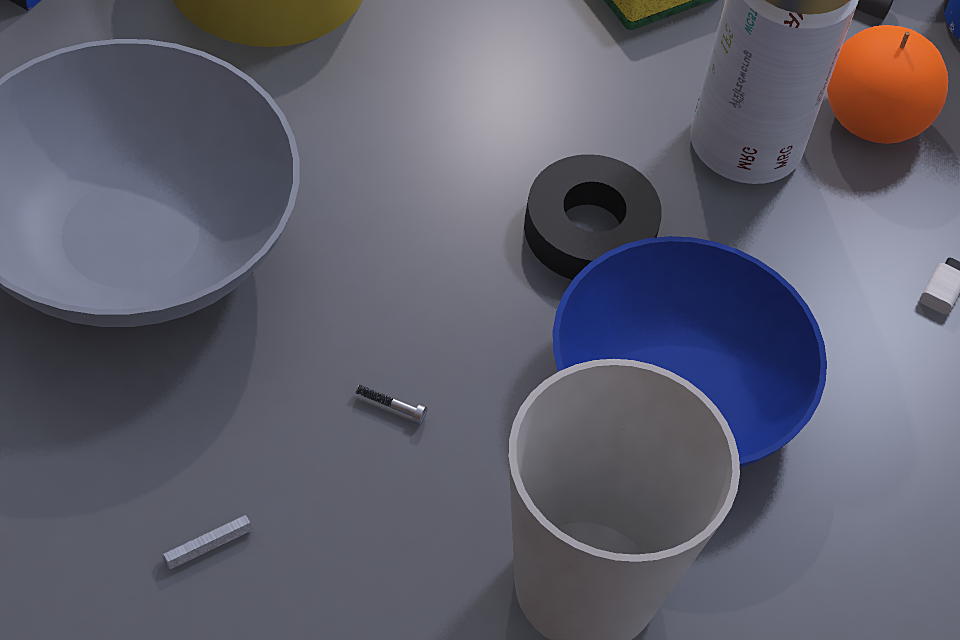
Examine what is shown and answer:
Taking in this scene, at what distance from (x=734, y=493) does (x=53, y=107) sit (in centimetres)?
40.4

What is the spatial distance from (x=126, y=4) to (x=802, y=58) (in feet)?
1.209

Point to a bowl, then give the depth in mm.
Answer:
[702,332], 881 mm

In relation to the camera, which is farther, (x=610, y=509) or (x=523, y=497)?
(x=610, y=509)

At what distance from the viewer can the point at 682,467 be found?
2.485 ft

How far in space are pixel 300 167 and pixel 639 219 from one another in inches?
6.91

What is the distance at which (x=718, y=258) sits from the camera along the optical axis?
87.4 centimetres

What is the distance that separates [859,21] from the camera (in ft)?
3.333

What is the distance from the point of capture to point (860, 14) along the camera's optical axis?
40.13 inches

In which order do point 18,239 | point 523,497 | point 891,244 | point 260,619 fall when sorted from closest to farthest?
1. point 523,497
2. point 260,619
3. point 18,239
4. point 891,244

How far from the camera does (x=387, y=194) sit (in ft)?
3.013

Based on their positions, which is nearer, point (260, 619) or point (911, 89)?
point (260, 619)

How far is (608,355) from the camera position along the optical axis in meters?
0.868

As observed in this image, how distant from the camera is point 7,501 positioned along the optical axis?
80.3 cm

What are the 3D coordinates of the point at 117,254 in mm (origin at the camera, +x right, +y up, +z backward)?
(-177, 32, -879)

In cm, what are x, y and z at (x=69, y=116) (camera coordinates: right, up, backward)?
(-20.5, 10.2, -89.9)

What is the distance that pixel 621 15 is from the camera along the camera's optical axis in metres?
0.996

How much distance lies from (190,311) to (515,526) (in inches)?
7.56
